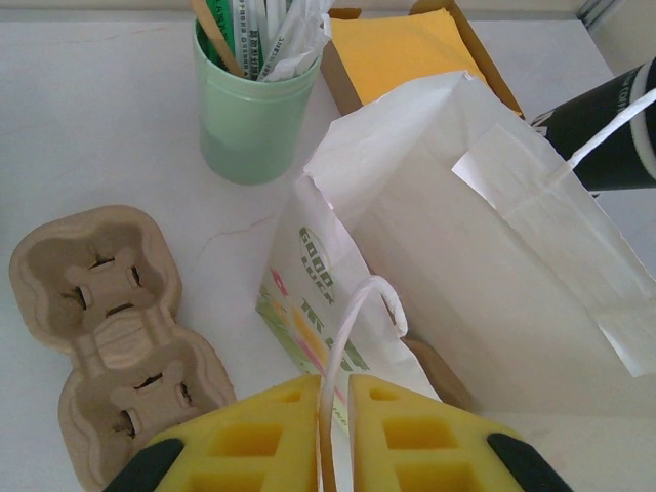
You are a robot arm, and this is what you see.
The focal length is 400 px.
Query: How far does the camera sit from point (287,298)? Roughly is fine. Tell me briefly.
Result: About 26 centimeters from the camera.
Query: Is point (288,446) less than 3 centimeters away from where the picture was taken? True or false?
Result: false
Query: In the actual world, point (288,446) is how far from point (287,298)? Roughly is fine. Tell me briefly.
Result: Roughly 20 centimeters in a straight line.
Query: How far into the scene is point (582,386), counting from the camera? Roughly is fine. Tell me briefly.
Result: Maybe 26 centimeters.
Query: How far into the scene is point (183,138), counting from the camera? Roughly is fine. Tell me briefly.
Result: Close to 44 centimeters.
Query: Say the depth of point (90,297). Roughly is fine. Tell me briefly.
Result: Roughly 33 centimeters from the viewpoint.
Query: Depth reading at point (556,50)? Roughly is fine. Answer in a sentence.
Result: It's roughly 66 centimeters from the lens.
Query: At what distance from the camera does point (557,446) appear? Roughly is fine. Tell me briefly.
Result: About 27 centimeters from the camera.
